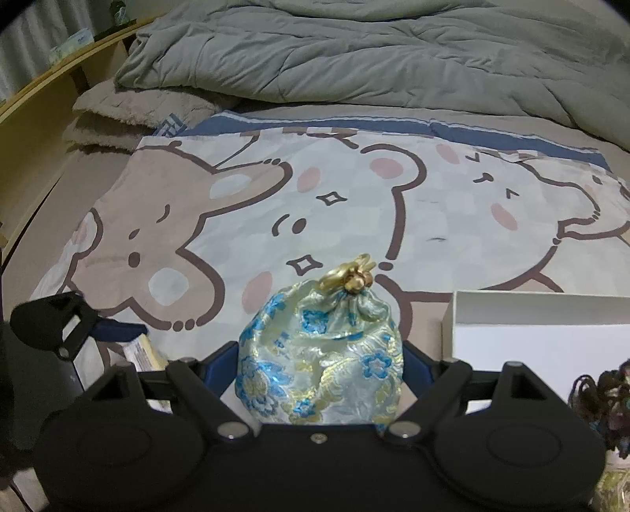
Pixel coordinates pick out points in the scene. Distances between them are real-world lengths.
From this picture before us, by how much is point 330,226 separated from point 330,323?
0.689 ft

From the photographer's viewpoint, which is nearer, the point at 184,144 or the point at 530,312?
the point at 530,312

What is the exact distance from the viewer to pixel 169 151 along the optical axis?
44.4cm

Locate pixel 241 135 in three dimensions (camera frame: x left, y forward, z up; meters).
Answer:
(0.139, 0.453, 0.239)

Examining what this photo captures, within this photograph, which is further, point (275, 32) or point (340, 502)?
point (275, 32)

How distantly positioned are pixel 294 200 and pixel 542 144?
18.83 inches

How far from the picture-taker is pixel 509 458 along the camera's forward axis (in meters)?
0.040

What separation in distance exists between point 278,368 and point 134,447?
72 mm

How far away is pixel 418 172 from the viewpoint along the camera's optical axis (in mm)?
360

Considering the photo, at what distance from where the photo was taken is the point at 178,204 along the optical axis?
0.394 metres

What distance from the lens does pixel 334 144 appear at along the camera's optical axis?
0.406 metres

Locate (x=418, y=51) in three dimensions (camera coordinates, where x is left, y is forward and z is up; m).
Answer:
(-0.214, 0.485, 0.491)

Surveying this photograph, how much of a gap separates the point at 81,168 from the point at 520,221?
938 millimetres

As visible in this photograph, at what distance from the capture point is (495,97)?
1.531ft

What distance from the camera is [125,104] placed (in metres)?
0.478

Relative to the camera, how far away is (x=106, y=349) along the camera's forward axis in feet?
0.866

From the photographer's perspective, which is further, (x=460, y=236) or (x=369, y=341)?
(x=460, y=236)

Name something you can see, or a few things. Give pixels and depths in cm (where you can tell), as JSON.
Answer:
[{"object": "gold cord", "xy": [351, 273]}, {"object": "blue-and-gold floral brocade pouch", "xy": [319, 354], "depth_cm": 11.5}, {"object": "open white cardboard box", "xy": [531, 315], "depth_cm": 21.5}]
